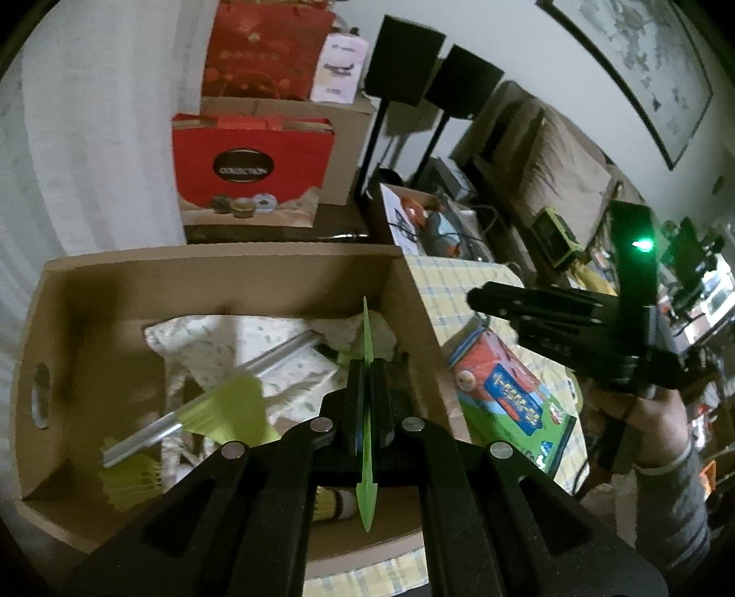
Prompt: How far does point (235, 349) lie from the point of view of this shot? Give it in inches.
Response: 9.1 in

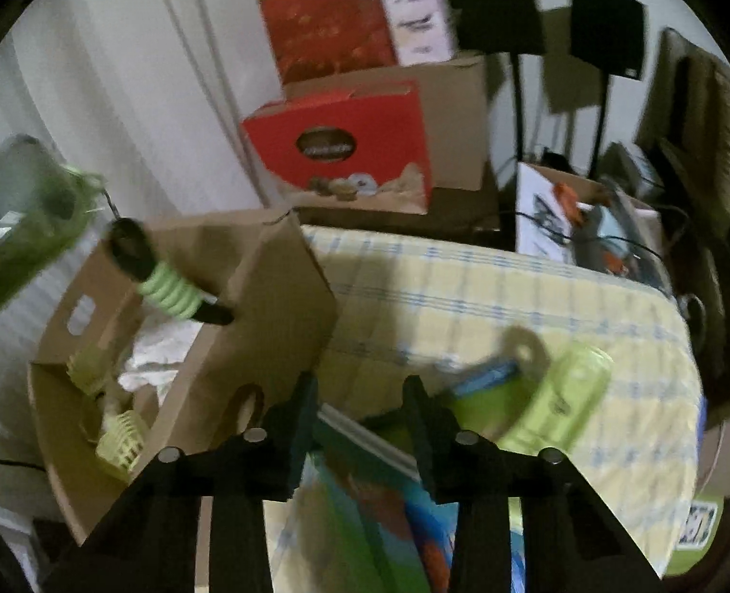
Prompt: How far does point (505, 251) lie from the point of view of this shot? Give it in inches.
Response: 8.7 in

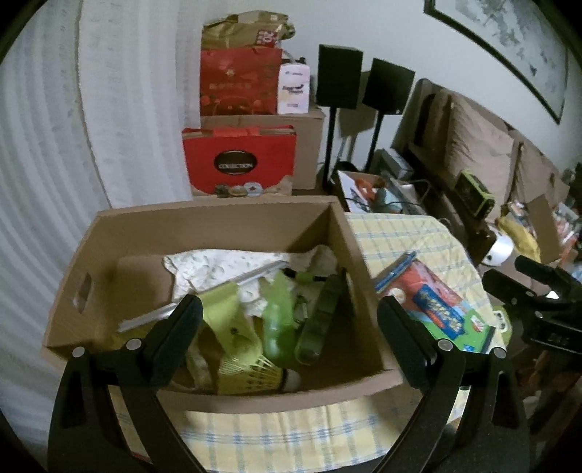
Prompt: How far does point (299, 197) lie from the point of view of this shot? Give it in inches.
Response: 11.2 in

